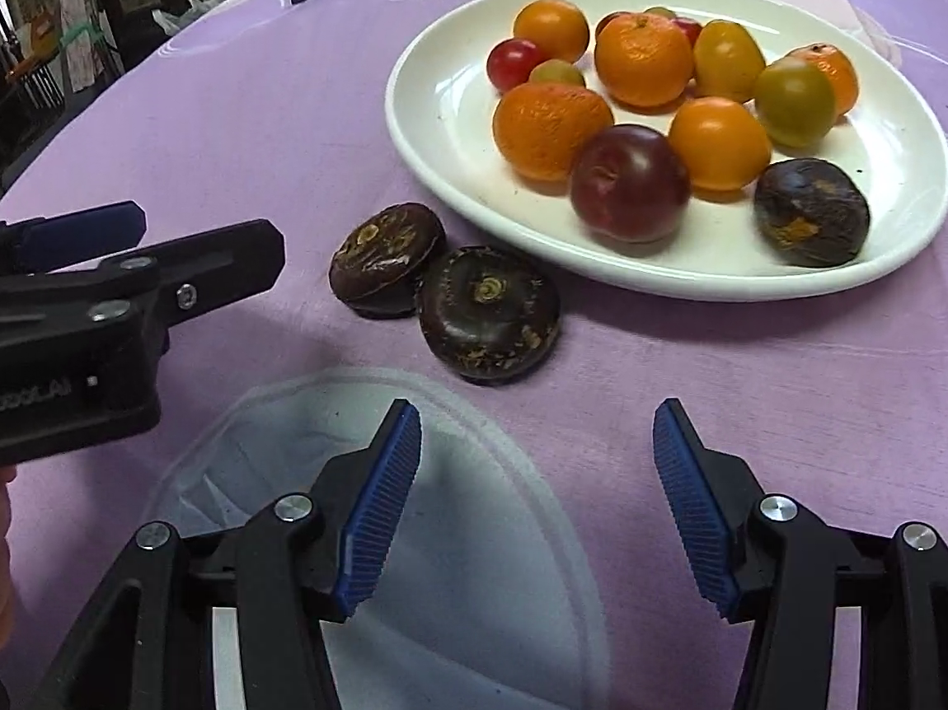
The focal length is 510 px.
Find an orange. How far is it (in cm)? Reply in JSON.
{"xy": [542, 127], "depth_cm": 17.0}
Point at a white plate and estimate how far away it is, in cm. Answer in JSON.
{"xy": [890, 145], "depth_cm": 19.5}
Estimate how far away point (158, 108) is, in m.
0.29
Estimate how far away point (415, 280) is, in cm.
15.3
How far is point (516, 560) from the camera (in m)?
0.12
